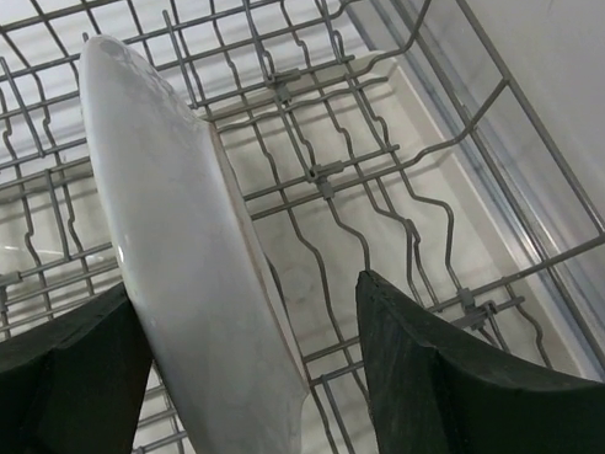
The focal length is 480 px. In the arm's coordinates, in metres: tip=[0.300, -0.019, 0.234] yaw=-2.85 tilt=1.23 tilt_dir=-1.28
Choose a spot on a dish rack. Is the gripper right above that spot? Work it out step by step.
Dish rack: pixel (390, 148)
Going straight down, the gripper lands at: (257, 281)
Error right in the image ≈ 0.084 m
Error up in the image ≈ 0.140 m
Image right, in the arm's axes = (cos(yaw), sin(yaw)) = (cos(-2.85), sin(-2.85)) = (-0.958, -0.287)
Image up, in the arm's axes = (-sin(yaw), cos(yaw)) = (0.287, -0.958)
Move = error right × image right + error up × image up = 0.084 × (-0.958, -0.287) + 0.140 × (0.287, -0.958) = (-0.040, -0.158) m
New position = tip + move = (0.300, -0.019) + (-0.040, -0.158) = (0.260, -0.177) m
Distance to move = √((-0.040)² + (-0.158)²) = 0.163 m
Lined up (within 0.02 m)? 0.163 ≥ 0.02, so no
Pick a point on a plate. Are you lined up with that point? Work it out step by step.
Plate: pixel (198, 281)
Going straight down, the gripper lands at: (257, 281)
Error right in the image ≈ -0.012 m
Error up in the image ≈ -0.008 m
Image right, in the arm's axes = (cos(yaw), sin(yaw)) = (cos(-2.85), sin(-2.85)) = (-0.958, -0.287)
Image up, in the arm's axes = (-sin(yaw), cos(yaw)) = (0.287, -0.958)
Move = error right × image right + error up × image up = -0.012 × (-0.958, -0.287) + (-0.008) × (0.287, -0.958) = (0.009, 0.011) m
New position = tip + move = (0.300, -0.019) + (0.009, 0.011) = (0.309, -0.008) m
Distance to move = √(0.009² + 0.011²) = 0.014 m
Lined up (within 0.02 m)? 0.014 < 0.02, so yes
